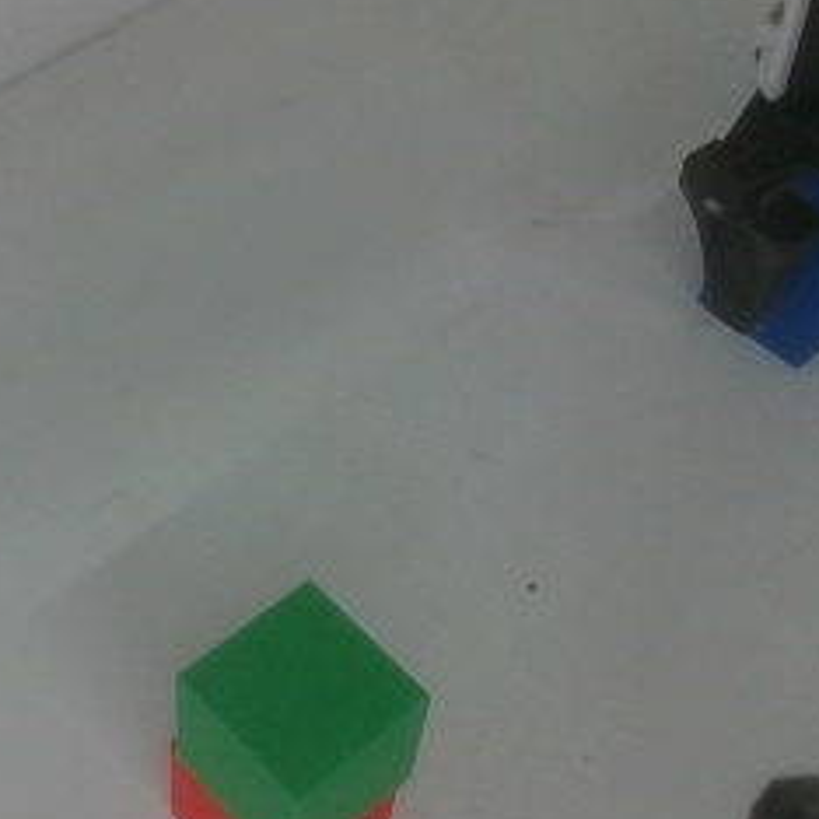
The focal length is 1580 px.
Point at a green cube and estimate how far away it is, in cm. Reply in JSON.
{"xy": [299, 698], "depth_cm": 42.3}
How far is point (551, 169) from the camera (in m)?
0.727
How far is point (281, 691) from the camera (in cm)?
42.4
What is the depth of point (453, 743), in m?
0.533
